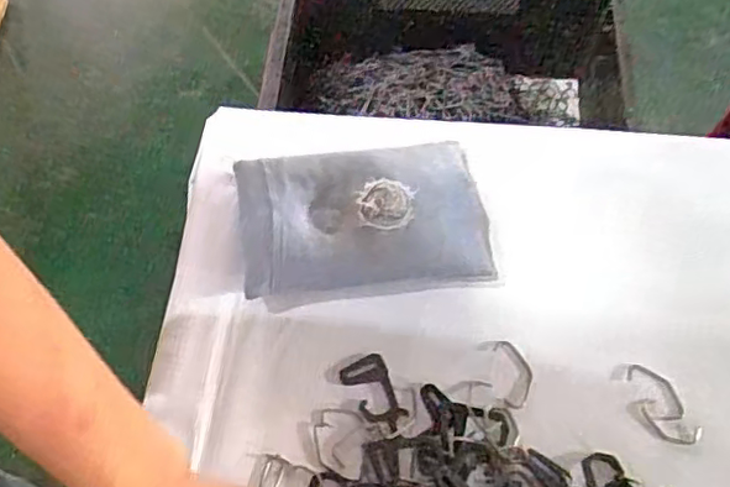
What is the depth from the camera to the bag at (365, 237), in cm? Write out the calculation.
Edge pixels: (240, 238), (488, 217)
True size across the line of sight ≈ 17.3 cm
Apparent size = sqrt((488 - 240)^2 + (238 - 217)^2) = 249 px
Focal length ≈ 720 px
Depth = focal length * true size / apparent size = 720 * 17.3 / 249 = 50.0 cm
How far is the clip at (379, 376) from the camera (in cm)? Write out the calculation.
Edge pixels: (353, 359), (396, 430)
True size across the line of sight ≈ 5.2 cm
Apparent size = sqrt((396 - 353)^2 + (430 - 359)^2) = 83 px
Depth = focal length * true size / apparent size = 720 * 5.2 / 83 = 45.1 cm
